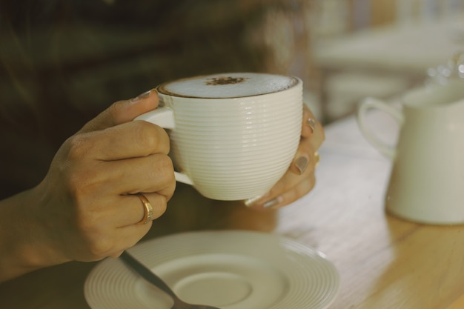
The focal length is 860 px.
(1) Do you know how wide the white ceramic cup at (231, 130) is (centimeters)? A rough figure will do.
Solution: 11 cm
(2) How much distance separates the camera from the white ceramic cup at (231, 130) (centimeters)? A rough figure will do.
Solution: Looks like 55 cm.
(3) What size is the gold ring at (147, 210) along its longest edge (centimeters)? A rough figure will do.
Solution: It's about 2 cm long.
